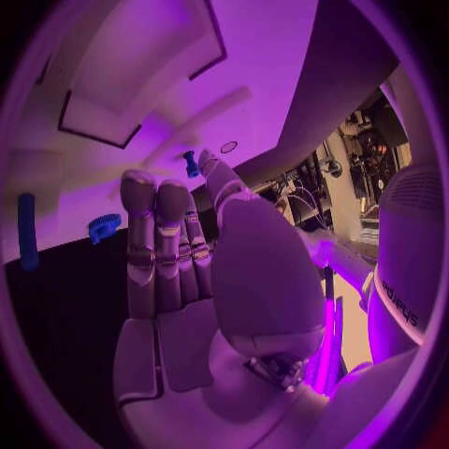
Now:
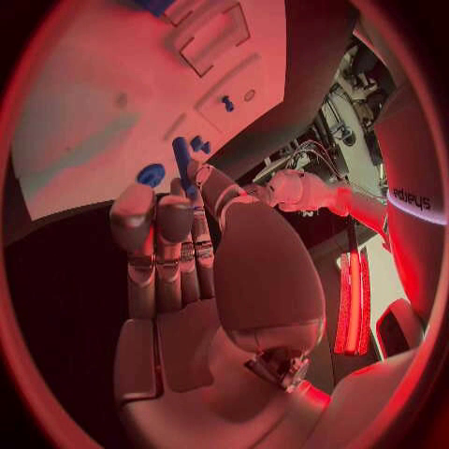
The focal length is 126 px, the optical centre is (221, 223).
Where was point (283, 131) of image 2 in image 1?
[271, 170]
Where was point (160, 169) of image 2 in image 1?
[115, 223]
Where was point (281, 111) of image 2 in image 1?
[271, 155]
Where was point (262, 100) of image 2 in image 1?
[248, 148]
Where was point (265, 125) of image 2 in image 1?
[250, 168]
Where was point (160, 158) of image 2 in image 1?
[113, 213]
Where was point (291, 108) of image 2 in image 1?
[284, 152]
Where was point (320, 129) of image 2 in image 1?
[311, 169]
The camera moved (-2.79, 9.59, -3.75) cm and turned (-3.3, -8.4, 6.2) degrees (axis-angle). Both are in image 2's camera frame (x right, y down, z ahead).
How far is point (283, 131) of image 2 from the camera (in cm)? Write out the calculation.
Match in image 1: (271, 170)
Lens distortion: too large to triangulate
Depth ≈ 42.3 cm
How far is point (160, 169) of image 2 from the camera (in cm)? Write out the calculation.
Match in image 1: (115, 223)
Lens distortion: too large to triangulate
Depth ≈ 23.2 cm
